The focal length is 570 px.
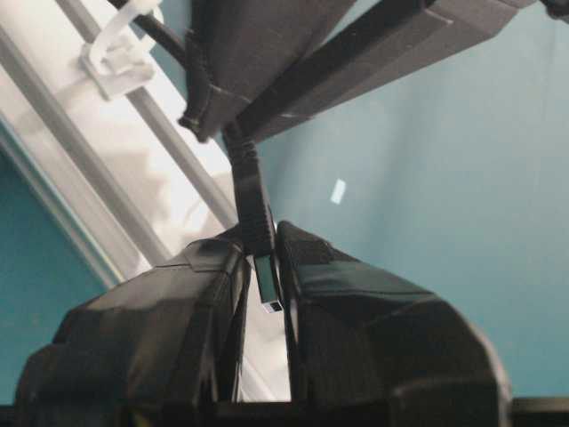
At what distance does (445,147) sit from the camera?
0.290 m

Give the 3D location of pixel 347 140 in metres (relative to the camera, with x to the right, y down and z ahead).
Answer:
(0.034, -0.033, 0.265)

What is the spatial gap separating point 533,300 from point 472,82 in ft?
0.396

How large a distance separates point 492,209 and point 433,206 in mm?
38

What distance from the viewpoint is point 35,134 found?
182 mm

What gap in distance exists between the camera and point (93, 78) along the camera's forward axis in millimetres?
194

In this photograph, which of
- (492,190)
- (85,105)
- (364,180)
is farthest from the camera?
(492,190)

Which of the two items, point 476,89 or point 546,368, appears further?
point 476,89

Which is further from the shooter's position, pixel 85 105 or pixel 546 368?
pixel 546 368

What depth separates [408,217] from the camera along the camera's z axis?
0.878 ft

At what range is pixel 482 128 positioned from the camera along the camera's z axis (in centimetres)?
30.4

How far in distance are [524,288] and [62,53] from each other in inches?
9.43

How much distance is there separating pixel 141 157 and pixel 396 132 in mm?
137

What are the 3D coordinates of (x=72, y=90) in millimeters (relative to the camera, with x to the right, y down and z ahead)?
(-68, -41, 190)

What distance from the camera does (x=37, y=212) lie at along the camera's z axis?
20.1 cm

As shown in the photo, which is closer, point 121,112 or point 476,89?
point 121,112

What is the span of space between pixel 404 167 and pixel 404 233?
0.033 m

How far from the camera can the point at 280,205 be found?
241 millimetres

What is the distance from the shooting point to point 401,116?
283mm

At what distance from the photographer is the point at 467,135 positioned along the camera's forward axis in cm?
29.9

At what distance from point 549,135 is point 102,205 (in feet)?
0.858

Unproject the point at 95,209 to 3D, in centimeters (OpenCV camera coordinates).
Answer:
(-5.8, 0.0, 18.3)

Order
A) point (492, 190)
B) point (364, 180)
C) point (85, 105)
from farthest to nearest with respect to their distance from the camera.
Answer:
1. point (492, 190)
2. point (364, 180)
3. point (85, 105)
